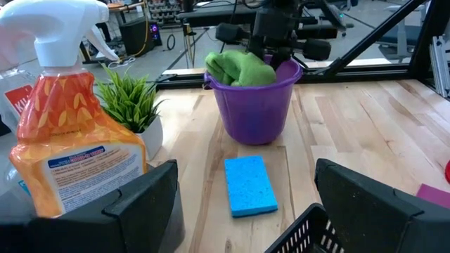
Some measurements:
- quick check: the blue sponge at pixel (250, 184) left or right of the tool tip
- right
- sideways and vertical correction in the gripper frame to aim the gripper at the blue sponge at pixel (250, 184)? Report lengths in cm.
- 2.4 cm to the right, then 13.4 cm down
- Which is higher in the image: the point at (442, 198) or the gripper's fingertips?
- the gripper's fingertips
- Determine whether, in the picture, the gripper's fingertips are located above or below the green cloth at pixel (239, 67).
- below
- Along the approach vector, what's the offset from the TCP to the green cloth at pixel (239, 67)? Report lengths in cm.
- roughly 28.0 cm
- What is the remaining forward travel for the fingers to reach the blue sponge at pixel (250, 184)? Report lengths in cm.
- roughly 18.8 cm
